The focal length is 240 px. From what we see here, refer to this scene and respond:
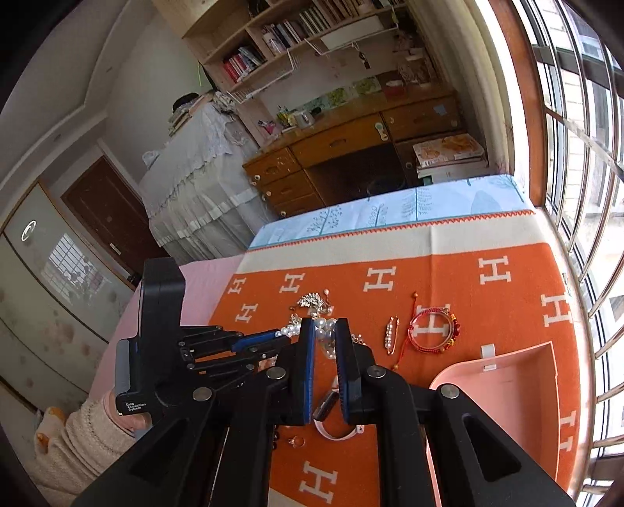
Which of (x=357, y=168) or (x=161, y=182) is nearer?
(x=357, y=168)

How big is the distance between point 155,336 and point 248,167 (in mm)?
1350

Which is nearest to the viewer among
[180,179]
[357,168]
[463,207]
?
[463,207]

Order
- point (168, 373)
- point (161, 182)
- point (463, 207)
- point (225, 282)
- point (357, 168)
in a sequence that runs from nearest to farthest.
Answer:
point (168, 373) < point (463, 207) < point (225, 282) < point (357, 168) < point (161, 182)

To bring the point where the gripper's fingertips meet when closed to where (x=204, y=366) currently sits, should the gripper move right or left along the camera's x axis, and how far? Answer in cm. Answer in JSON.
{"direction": "left", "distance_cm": 9.1}

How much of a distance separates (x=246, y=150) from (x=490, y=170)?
4.554ft

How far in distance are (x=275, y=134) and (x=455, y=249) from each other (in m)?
1.479

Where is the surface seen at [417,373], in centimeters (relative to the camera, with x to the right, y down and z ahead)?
(11.0, 12.0, 24.0)

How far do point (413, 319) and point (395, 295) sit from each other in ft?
0.171

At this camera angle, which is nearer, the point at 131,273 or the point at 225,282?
the point at 225,282

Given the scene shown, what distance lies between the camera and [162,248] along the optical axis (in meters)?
2.491

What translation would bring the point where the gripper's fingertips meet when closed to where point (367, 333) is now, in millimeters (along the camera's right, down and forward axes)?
(59, 50, 179)

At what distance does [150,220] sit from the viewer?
1968mm

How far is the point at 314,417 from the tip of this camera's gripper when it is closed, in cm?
17.8

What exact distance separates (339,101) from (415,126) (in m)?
0.724

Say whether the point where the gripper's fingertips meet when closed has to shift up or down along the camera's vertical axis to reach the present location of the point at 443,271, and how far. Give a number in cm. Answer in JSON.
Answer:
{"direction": "up", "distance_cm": 3.3}

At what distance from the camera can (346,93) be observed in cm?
122.6

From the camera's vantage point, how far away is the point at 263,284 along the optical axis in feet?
1.620

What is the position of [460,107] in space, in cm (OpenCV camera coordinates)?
(56.5, -65.9, 69.2)

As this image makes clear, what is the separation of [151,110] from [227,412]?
2438 mm

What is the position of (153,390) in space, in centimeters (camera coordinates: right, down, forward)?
(-11.5, 8.3, 11.6)

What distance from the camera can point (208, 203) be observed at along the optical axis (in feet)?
4.743

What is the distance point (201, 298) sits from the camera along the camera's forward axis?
86.6cm

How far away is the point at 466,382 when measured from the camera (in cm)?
20.0

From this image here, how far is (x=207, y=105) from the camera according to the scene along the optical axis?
1.117 metres

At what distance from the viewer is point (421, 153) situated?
73.2 centimetres
